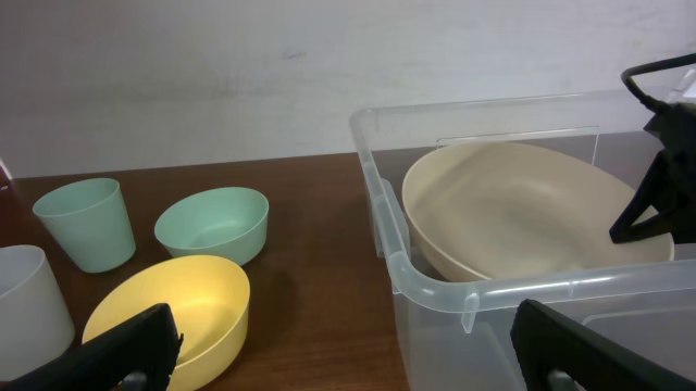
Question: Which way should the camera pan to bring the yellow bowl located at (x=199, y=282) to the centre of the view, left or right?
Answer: left

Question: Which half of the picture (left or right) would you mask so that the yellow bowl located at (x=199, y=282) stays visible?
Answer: right

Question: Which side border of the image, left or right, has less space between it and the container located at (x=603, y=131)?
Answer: right

